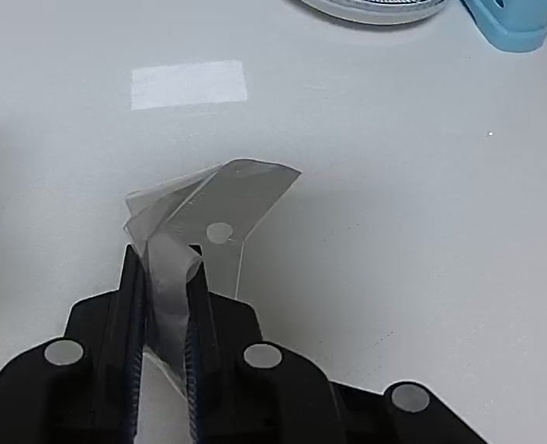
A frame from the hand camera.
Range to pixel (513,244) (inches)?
About 12.3 inches.
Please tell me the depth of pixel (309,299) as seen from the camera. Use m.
About 0.291 meters.
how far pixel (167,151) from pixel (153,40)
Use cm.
About 11.4 centimeters.
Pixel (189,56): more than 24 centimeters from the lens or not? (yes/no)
Yes.
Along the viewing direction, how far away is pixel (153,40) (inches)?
About 14.6 inches.
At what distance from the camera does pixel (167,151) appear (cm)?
About 32.7 centimeters.
